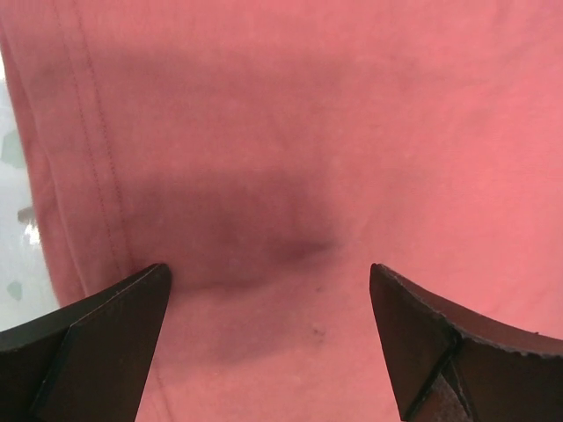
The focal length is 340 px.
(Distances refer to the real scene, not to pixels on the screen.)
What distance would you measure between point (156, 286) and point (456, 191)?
156 millimetres

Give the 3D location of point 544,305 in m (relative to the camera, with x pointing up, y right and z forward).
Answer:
(-0.064, 0.180, 0.237)

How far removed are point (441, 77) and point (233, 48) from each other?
9.7cm

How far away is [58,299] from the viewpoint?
0.14m

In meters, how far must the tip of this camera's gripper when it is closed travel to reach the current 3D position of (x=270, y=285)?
0.02

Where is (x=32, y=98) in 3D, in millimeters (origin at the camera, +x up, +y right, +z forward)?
(40, -88, 118)

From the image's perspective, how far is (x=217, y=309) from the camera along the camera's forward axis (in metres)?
0.16

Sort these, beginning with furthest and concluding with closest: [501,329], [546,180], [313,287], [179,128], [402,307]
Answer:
[546,180]
[313,287]
[179,128]
[402,307]
[501,329]

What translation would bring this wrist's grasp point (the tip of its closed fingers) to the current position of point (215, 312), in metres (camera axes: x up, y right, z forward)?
(-0.023, -0.026, 0.017)

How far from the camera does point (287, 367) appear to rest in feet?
0.62

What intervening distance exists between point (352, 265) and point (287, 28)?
0.11 meters

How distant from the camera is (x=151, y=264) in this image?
148 mm

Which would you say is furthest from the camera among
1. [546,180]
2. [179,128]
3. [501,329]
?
[546,180]

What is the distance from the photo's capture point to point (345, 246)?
17.4 cm

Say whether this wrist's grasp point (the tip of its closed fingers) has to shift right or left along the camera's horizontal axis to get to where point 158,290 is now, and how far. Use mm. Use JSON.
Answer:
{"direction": "left", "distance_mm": 42}

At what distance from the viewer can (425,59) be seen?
0.15 metres

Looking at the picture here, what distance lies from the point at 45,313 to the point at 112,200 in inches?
2.25

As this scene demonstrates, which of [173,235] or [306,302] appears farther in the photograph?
[306,302]

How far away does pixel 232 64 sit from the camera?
0.13 meters

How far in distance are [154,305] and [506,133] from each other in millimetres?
191

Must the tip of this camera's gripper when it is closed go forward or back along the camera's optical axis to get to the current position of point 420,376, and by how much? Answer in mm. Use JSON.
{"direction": "back", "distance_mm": 54}

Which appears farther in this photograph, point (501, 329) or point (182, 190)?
point (182, 190)

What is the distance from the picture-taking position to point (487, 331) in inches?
2.97

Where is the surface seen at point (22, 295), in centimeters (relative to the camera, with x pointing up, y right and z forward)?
(-3.3, -10.7, 13.8)

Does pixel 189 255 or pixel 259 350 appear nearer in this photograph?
pixel 189 255

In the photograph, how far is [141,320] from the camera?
117 mm

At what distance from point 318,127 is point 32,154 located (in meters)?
0.11
